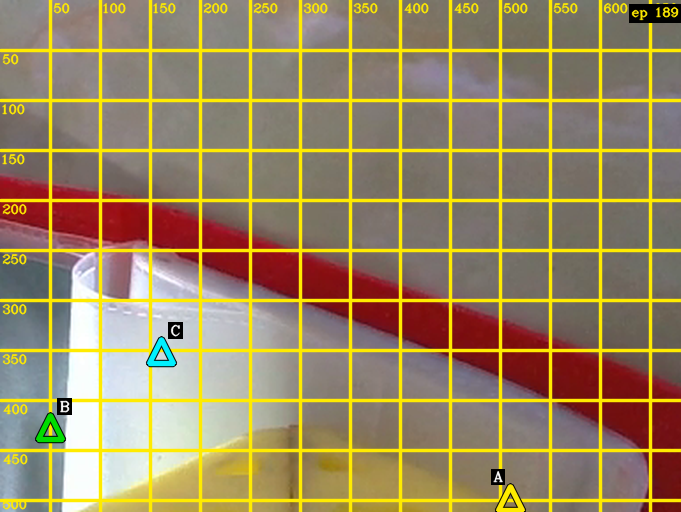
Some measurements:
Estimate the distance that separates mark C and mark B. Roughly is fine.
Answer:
3cm
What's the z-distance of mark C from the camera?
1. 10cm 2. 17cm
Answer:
1
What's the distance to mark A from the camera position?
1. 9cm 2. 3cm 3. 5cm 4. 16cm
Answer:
1
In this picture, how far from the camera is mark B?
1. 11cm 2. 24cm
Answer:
1
